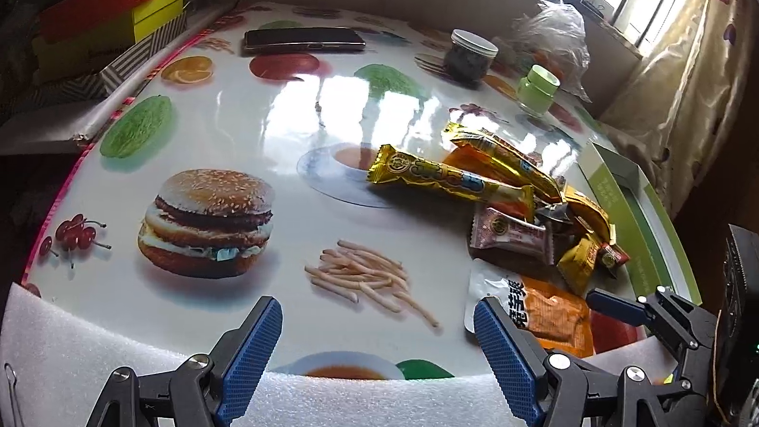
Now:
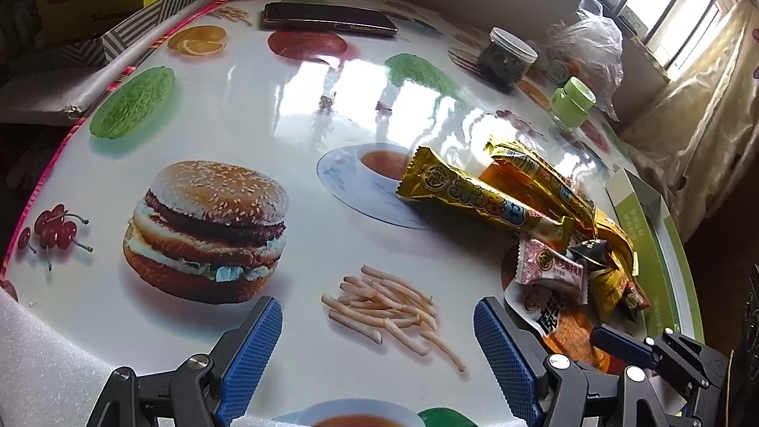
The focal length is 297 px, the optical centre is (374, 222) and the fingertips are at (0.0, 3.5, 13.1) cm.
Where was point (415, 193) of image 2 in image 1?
[382, 178]
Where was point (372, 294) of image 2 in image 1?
[347, 263]
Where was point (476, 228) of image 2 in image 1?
[442, 203]
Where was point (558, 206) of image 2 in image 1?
[519, 178]
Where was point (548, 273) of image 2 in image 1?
[502, 237]
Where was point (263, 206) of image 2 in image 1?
[254, 200]
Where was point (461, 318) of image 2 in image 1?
[431, 282]
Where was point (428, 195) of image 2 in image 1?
[394, 178]
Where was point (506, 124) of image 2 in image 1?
[471, 116]
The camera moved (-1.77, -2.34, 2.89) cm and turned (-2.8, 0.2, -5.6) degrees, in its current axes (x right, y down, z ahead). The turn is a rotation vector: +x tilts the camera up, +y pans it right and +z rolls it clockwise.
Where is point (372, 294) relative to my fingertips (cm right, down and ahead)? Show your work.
Match in image 1: (347, 263)
Lens distortion: small
Without the rotation = (347, 263) rotated by (2.8, -0.2, 5.6) degrees = (343, 245)
Shift in y = 245 − 294 = -49 px
Pixels from centre = 245 − 222 = 23 px
Depth = (focal length × move down − pixels from centre × move ahead) ÷ shift = (297 × (-2.34) − 23 × 2.89) ÷ (-49) = (-694.98 − 66.47) ÷ (-49) = -761.45 ÷ (-49) = 15.5 cm
Right of the camera = (x − centre x) × depth ÷ focal length = (372 − 374) × 15.5 ÷ 297 = -0.1 cm
Down from the camera = (y − centre y) × depth ÷ focal length = (294 − 222) × 15.5 ÷ 297 = 3.8 cm
From the fingertips = (right, down, depth) − fingertips = (-0.1, 3.8, 15.5) − (0.0, 3.5, 13.1) = (-0.1, 0.3, 2.4) cm
Between the fingers? no
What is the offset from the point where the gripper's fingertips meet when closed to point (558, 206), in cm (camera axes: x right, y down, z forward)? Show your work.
Match in image 1: (519, 178)
Lens distortion: too large to triangulate
Depth ≈ 20.6 cm
Right of the camera ≈ 14.9 cm
Down from the camera ≈ -1.3 cm
From the fingertips = (right, down, depth) − fingertips = (14.9, -1.3, 20.6) − (0.0, 3.5, 13.1) = (14.9, -4.8, 7.5) cm
Between the fingers? no
